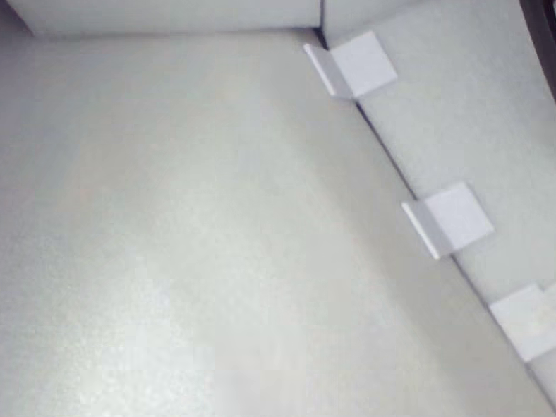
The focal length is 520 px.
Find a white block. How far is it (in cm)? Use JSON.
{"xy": [449, 218], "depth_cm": 61.1}
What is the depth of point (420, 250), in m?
0.560
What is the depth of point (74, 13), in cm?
45.8
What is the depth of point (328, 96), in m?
0.616
